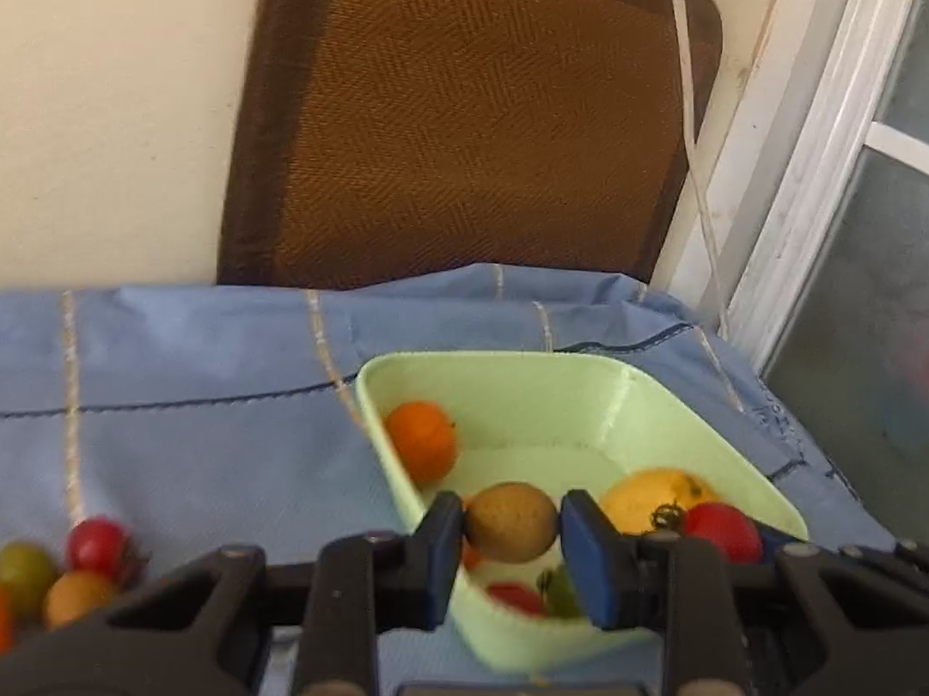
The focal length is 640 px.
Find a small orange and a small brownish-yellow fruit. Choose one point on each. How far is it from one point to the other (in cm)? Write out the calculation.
Small orange: pixel (421, 432), depth ≈ 28.4 cm
Small brownish-yellow fruit: pixel (512, 521), depth ≈ 14.6 cm
Offset across the image ≈ 4.3 cm
Depth offset = 28.4 - 14.6 = 13.8 cm
Straight-line distance = √(offset across the image² + depth offset²) = √(4.3² + 13.8²) = 14.5 cm
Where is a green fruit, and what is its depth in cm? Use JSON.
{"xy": [25, 571], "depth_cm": 16.0}
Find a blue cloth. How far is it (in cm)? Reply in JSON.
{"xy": [216, 424], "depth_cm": 30.2}
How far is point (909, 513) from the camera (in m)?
0.47
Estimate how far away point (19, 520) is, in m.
0.20
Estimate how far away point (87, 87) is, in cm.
27.3
